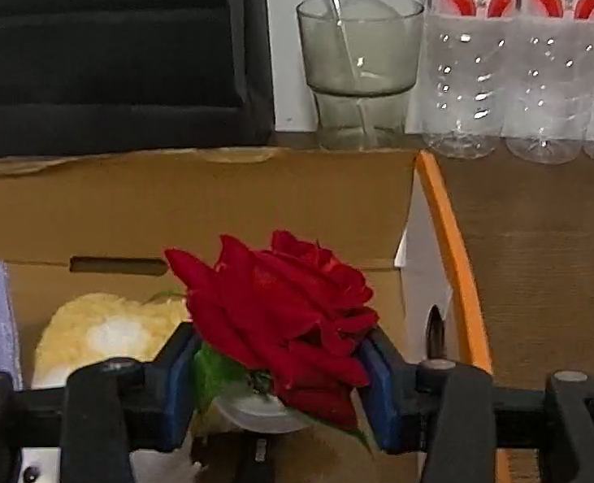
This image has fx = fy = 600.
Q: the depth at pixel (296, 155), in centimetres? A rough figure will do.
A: 28
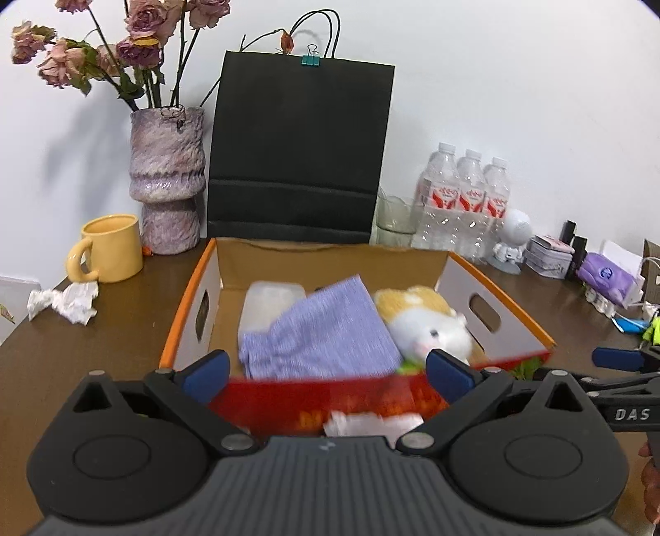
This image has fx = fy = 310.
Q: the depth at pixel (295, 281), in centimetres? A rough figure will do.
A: 40
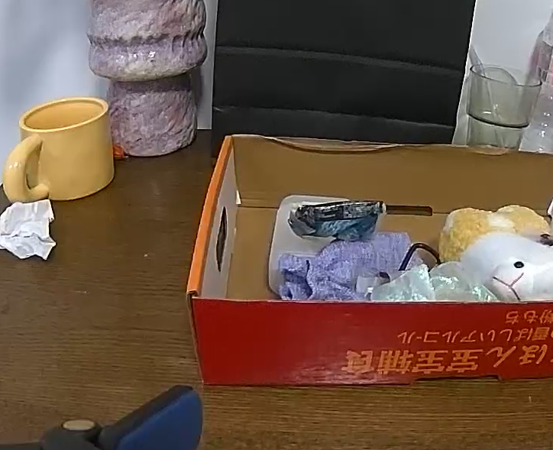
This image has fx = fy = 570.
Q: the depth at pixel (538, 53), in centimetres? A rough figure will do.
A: 62
